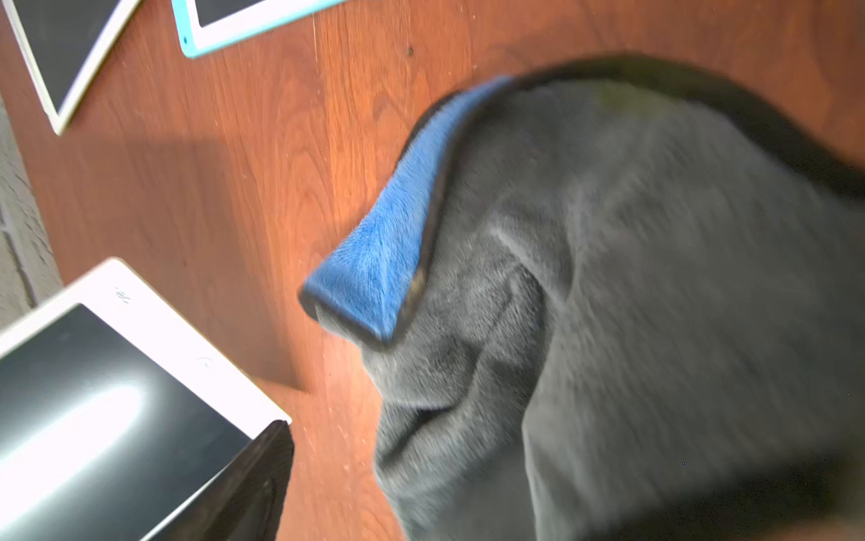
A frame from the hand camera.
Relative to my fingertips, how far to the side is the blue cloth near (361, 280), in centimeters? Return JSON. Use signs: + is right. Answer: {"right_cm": -3.2}
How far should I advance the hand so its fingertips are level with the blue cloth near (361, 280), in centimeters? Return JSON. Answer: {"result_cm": 7.4}
